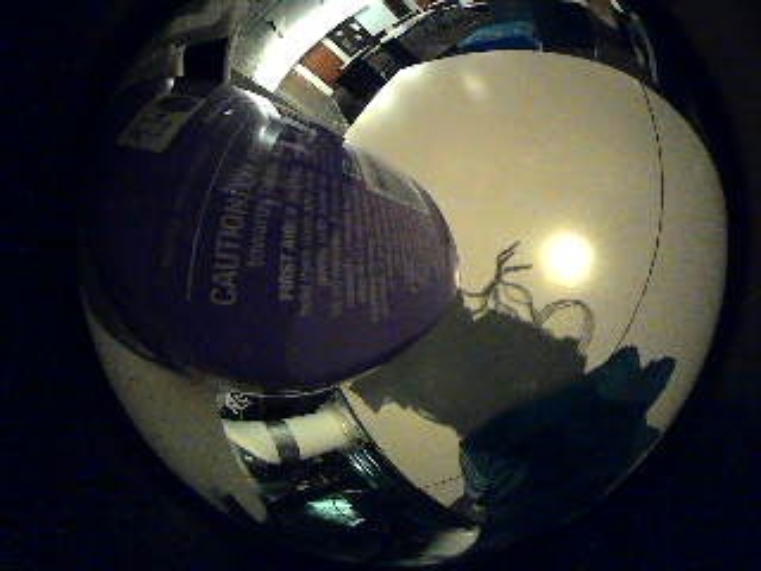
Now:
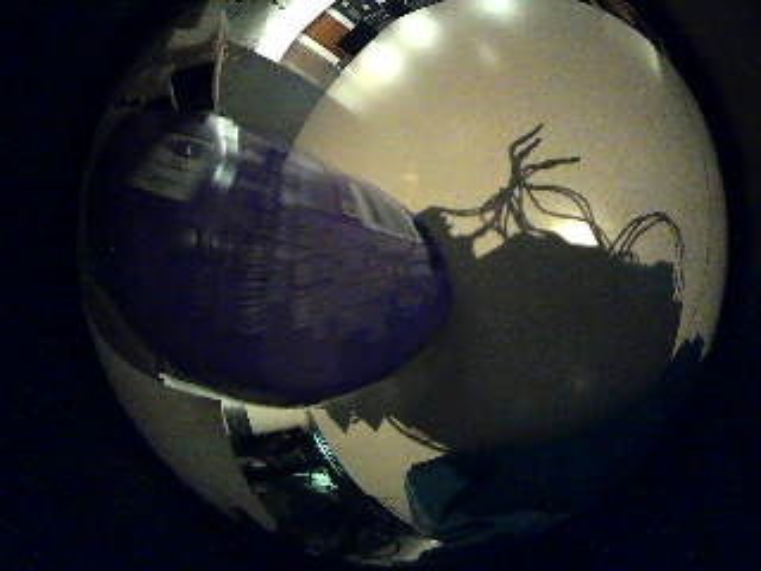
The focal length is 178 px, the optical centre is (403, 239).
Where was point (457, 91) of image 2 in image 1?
[465, 201]
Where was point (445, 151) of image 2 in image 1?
[459, 252]
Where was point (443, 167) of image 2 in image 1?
[458, 264]
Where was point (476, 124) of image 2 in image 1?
[478, 236]
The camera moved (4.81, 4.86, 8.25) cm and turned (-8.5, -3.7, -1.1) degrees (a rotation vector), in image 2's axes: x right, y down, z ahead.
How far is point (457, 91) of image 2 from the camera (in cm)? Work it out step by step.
In image 1: (465, 201)
Lens distortion: too large to triangulate
Depth by eye ~ 12.0 cm
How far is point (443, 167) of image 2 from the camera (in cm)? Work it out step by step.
In image 1: (458, 264)
Lens distortion: small
Corrected for the turn = (458, 264) rotated by (8.5, 3.7, 1.1) degrees = (470, 239)
Shift in y = 239 - 167 = 72 px
Pixels from centre = 239 - 239 = 0 px
Depth = (focal length * move down - pixels from centre * move ahead) / shift = (178 * 4.86 - 0 * 8.25) / 72 = (865.08 - 0) / 72 = 865.08 / 72 = 12.0 cm
